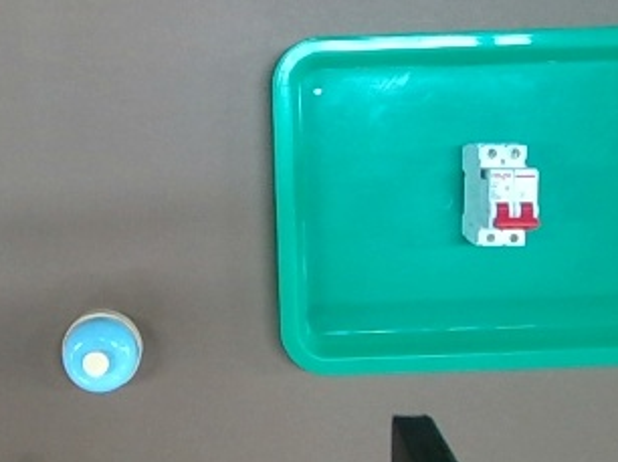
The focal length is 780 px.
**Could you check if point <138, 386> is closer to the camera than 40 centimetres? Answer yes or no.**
no

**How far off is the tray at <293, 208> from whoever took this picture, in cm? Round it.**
It's roughly 61 centimetres from the lens.

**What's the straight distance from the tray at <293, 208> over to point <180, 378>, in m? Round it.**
~0.17 metres

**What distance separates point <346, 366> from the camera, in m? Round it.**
Depth: 0.63 metres.

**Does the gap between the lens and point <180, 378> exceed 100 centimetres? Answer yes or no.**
no

